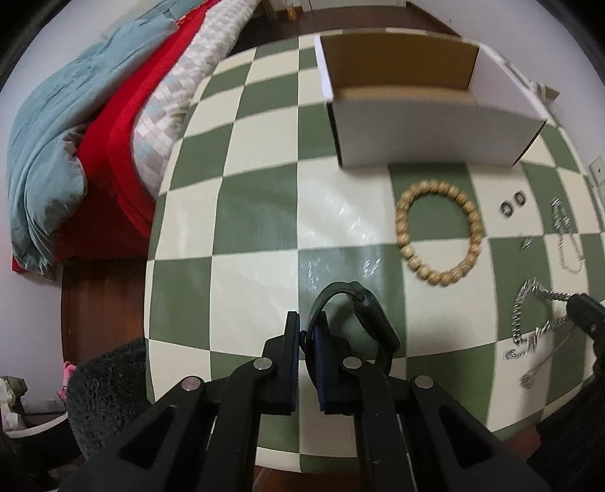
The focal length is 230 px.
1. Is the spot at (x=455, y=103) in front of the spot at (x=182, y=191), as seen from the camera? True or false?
True.
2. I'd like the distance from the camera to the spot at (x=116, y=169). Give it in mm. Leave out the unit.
255
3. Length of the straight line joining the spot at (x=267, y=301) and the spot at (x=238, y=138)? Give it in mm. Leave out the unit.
166
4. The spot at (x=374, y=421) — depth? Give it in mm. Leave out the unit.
47
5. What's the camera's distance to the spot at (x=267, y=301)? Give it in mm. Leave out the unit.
163
